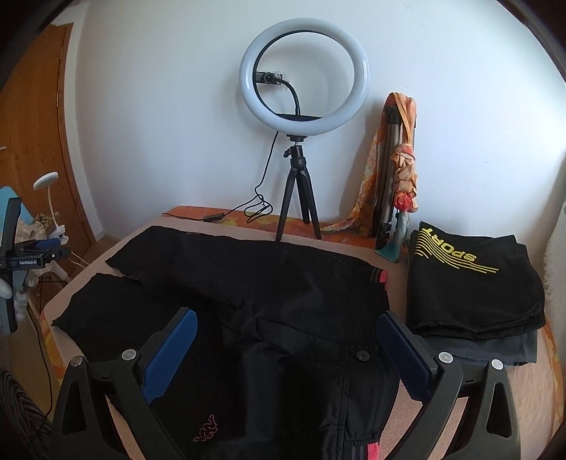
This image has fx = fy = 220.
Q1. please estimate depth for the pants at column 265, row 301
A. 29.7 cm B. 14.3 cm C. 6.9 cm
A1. A.

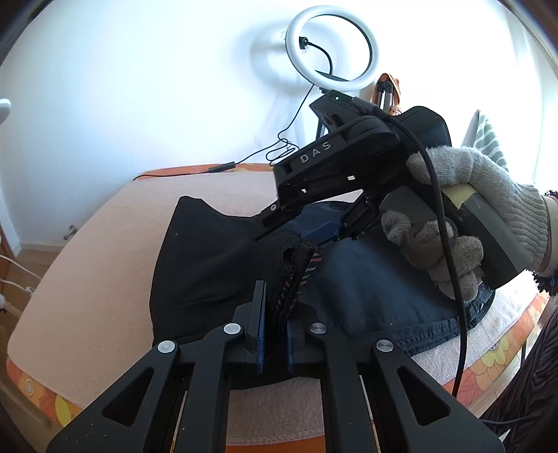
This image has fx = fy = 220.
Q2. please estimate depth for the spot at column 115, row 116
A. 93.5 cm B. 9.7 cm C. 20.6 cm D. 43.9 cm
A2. D.

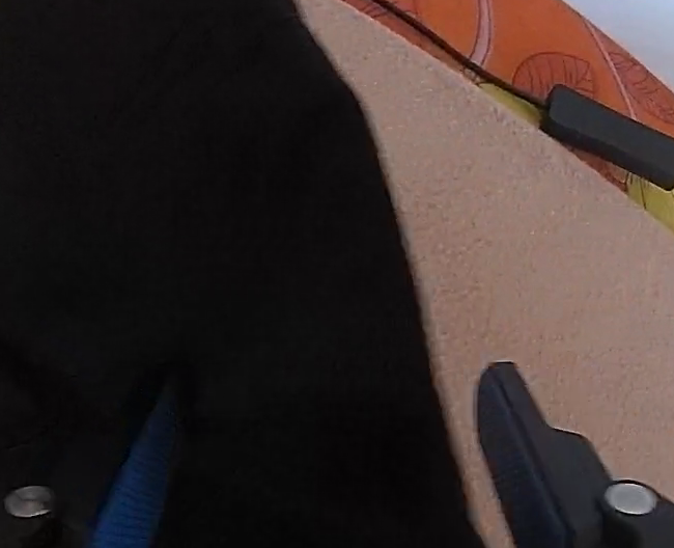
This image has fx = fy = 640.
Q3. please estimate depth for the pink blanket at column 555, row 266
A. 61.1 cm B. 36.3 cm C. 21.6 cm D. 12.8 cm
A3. C.

